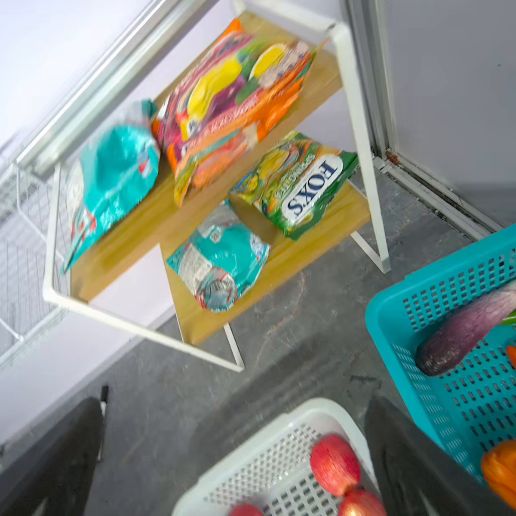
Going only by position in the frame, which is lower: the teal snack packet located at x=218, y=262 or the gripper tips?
the gripper tips
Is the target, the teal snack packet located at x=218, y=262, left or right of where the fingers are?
left
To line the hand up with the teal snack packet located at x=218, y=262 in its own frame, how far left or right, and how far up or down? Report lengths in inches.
0.6 left, 3.8 down
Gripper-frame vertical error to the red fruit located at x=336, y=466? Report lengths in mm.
273 down
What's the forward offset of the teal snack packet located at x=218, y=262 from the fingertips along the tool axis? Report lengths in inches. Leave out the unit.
10.5
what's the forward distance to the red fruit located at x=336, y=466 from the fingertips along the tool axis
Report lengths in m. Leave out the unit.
0.129
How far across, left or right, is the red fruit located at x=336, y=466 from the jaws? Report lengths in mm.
121 right
